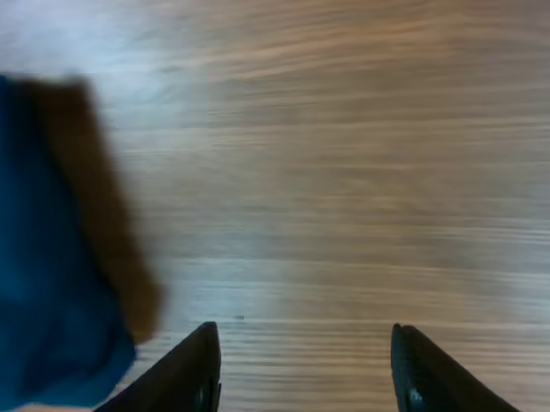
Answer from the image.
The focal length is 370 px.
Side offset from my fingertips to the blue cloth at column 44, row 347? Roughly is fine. left by 12 cm
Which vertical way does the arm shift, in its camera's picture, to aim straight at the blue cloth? down
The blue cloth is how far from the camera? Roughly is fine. 16 cm
